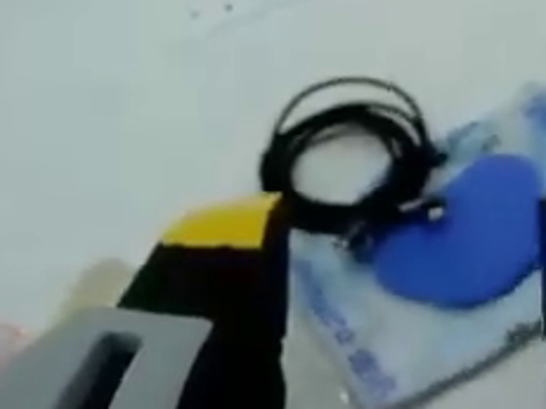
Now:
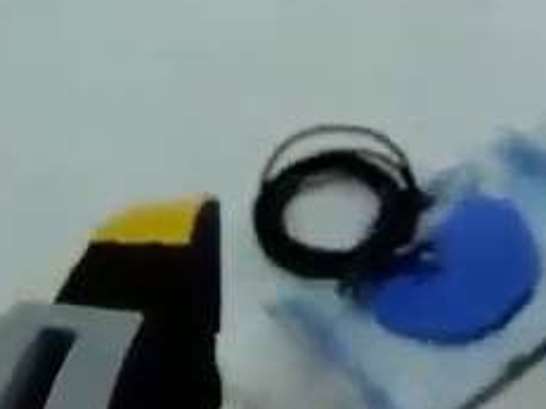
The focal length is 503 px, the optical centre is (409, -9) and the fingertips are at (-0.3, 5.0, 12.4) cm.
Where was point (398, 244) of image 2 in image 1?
[405, 200]
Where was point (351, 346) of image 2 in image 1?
[346, 306]
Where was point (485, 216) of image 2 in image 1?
[500, 174]
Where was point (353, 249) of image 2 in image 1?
[357, 203]
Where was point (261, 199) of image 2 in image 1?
[271, 152]
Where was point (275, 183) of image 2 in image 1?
[287, 136]
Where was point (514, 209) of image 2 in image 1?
[531, 167]
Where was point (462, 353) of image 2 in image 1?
[463, 318]
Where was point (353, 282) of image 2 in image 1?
[354, 239]
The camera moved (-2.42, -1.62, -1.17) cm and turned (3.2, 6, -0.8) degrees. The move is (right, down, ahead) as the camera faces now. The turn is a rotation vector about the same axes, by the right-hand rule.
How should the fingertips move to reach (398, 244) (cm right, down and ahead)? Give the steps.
In image 1: (405, 200)
Lens distortion: significant, but it mostly cancels in the depth
With the camera's turn undone = (405, 200) rotated by (-3.2, -6, 0.8) degrees = (348, 235)
Disparity in x = 348 − 398 = -50 px
Pixels from centre = 348 − 409 = -61 px
Depth = (focal length × move right − pixels from centre × move ahead) ÷ disparity = (503 × (-2.42) − (-61) × (-1.17)) ÷ (-50) = (-1217.26 − 71.37) ÷ (-50) = -1288.63 ÷ (-50) = 25.8 cm
Right of the camera ≈ -0.6 cm
Down from the camera ≈ 14.3 cm
Offset = (right, down, depth) − fingertips = (-0.6, 14.3, 25.8) − (-0.3, 5.0, 12.4) = (-0.3, 9.3, 13.4) cm
Between the fingers? no
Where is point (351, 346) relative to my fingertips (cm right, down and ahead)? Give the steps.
In image 1: (346, 306)
Lens distortion: significant, but it mostly cancels in the depth
With the camera's turn undone = (346, 306) rotated by (-3.2, -6, 0.8) degrees = (283, 352)
Disparity in x = 283 − 351 = -68 px
Pixels from centre = 283 − 409 = -126 px
Depth = (focal length × move right − pixels from centre × move ahead) ÷ disparity = (503 × (-2.42) − (-126) × (-1.17)) ÷ (-68) = (-1217.26 − 147.42) ÷ (-68) = -1364.68 ÷ (-68) = 20.1 cm
Right of the camera ≈ -2.9 cm
Down from the camera ≈ 17.5 cm
Offset = (right, down, depth) − fingertips = (-2.9, 17.5, 20.1) − (-0.3, 5.0, 12.4) = (-2.6, 12.5, 7.7) cm
Between the fingers? no
